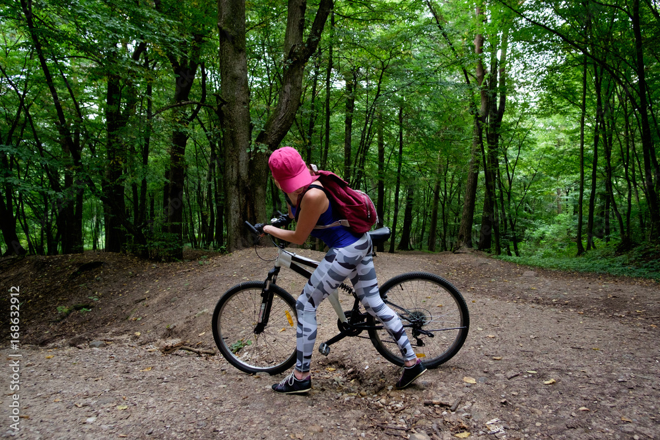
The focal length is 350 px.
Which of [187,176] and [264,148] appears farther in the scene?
[187,176]

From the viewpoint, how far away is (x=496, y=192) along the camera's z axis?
56.1ft

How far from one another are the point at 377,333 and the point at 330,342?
1.31 ft

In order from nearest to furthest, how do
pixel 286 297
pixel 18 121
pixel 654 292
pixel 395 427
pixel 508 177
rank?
1. pixel 395 427
2. pixel 286 297
3. pixel 654 292
4. pixel 18 121
5. pixel 508 177

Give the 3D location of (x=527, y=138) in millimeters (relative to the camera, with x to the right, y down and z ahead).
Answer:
(8647, -3592, 15328)

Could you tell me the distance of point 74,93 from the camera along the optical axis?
948 centimetres

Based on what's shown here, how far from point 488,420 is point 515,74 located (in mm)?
12728

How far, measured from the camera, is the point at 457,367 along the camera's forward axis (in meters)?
3.03

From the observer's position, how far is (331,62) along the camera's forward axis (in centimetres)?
1039

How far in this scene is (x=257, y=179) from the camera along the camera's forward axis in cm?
764

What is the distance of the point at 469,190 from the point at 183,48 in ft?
35.6

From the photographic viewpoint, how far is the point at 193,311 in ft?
16.5

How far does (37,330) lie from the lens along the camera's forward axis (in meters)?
5.61

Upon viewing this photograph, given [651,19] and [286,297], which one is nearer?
[286,297]

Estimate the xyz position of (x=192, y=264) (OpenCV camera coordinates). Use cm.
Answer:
(-318, 102, 806)

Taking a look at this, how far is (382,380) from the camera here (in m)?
2.94

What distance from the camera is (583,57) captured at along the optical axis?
9898mm

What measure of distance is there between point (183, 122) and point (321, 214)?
773cm

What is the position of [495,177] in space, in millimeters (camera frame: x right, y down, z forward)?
(7205, -1869, 15219)

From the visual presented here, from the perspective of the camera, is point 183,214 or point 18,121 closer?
point 18,121

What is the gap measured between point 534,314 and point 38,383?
217 inches

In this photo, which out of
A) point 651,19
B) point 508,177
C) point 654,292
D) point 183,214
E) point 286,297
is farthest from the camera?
point 183,214

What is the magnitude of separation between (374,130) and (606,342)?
1187cm
